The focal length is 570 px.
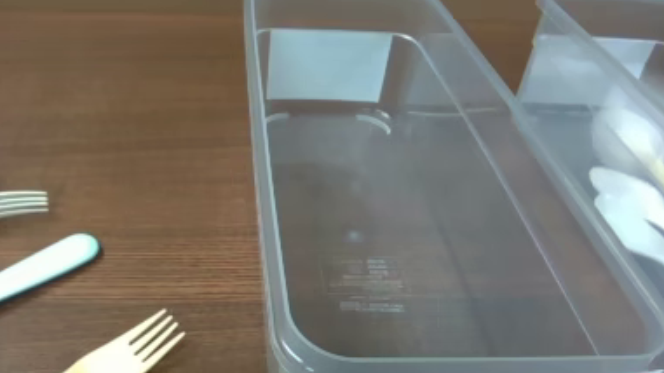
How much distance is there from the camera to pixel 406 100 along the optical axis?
0.452 m

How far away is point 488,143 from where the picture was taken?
326 millimetres

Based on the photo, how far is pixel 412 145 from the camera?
0.435 m

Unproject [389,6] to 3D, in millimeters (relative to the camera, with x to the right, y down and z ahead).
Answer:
(39, -126, 414)

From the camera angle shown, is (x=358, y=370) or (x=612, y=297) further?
(x=612, y=297)

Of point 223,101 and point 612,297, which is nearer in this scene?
point 612,297

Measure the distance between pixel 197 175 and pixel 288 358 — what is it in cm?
22.3

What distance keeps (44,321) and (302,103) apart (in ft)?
0.842

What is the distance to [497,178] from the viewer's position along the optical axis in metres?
0.323

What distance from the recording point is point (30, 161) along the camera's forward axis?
14.19 inches

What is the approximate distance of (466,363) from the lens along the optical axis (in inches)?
6.85

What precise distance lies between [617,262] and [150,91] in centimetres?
35.9

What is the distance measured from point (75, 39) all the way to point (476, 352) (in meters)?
0.436

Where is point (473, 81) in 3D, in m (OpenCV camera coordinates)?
(0.080, -0.060, 0.343)

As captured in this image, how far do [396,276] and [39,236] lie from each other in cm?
20.8

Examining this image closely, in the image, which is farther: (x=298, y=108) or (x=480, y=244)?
(x=298, y=108)

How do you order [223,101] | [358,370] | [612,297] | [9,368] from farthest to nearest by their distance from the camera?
[223,101] > [9,368] > [612,297] > [358,370]

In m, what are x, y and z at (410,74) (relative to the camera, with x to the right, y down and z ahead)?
(0.057, -0.084, 0.443)

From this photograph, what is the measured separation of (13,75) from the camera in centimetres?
44.4

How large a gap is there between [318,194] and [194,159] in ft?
0.294

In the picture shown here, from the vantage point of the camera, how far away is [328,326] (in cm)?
29.1

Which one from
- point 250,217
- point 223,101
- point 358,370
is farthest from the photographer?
point 223,101

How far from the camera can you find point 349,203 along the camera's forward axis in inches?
14.64
